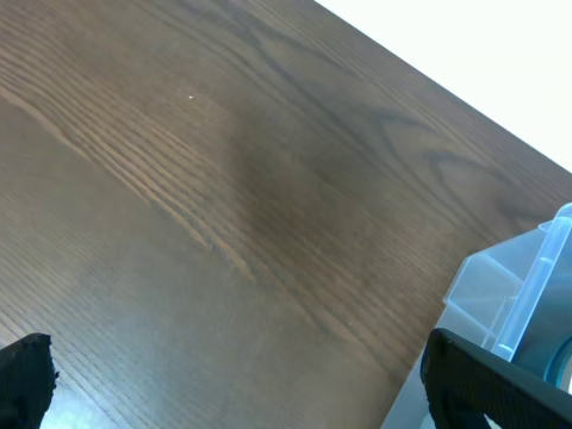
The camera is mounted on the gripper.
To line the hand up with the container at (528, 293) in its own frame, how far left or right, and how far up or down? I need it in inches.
Right by 8.9 in, down by 4.3 in
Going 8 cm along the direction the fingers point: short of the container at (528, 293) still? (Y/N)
Y
